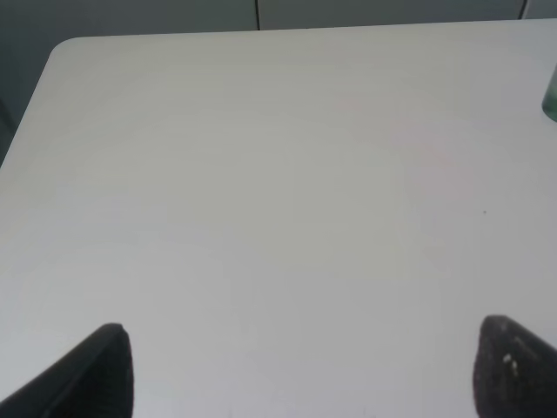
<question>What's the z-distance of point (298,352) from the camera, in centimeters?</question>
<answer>38.1 centimeters</answer>
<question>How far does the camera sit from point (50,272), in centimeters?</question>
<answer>43.3 centimeters</answer>
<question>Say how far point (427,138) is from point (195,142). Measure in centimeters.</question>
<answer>23.3 centimeters</answer>
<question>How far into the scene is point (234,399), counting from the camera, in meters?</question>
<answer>0.362 meters</answer>
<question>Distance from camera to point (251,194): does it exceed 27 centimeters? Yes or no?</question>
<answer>yes</answer>
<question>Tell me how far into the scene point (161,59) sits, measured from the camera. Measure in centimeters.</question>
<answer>62.2 centimeters</answer>
